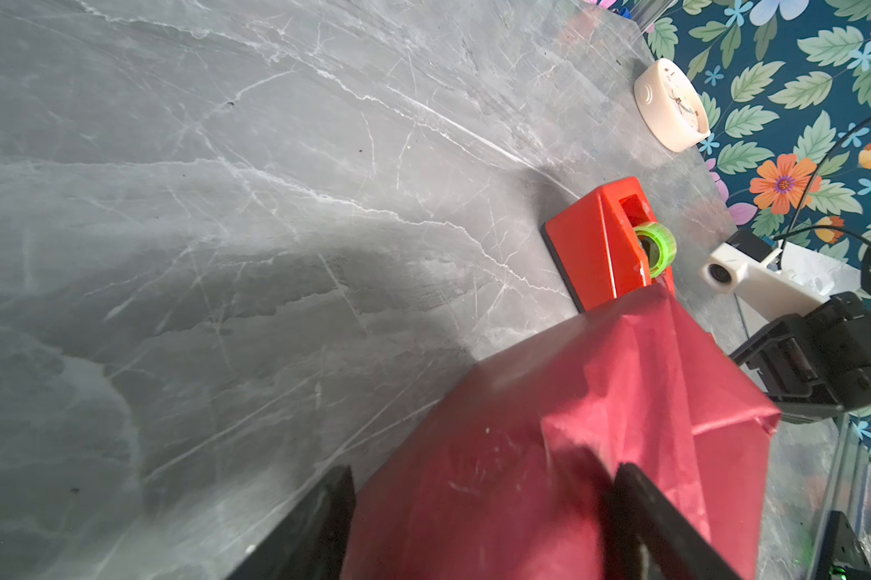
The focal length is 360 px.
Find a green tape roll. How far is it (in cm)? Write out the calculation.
Pixel: (656, 237)
Edge pixels: (649, 222), (666, 268)
Apparent size = √((666 - 649)² + (268 - 222)²) = 49 px
Real size ≈ 3.5 cm
Distance from the camera = focal length · real size / apparent size = 360 · 3.5 / 49 = 25.7 cm
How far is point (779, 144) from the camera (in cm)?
57.8
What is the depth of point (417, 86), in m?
0.282
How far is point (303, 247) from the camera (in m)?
0.196
